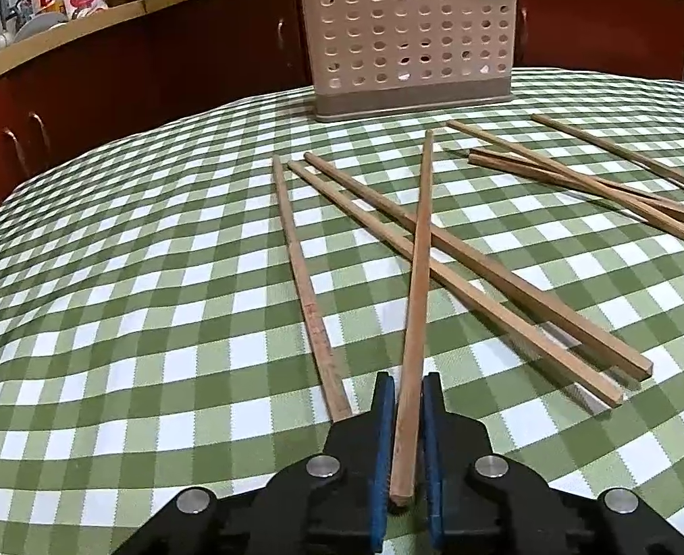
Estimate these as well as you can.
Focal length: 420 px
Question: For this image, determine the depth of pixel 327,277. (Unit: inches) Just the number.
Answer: 6.9

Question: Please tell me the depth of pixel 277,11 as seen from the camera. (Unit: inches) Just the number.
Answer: 25.5

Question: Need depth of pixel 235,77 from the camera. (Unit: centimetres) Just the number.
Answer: 75.5

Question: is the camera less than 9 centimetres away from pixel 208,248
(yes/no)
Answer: No.

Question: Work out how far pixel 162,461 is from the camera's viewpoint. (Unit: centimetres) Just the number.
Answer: 12.0

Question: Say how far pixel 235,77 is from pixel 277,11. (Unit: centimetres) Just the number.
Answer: 16.4

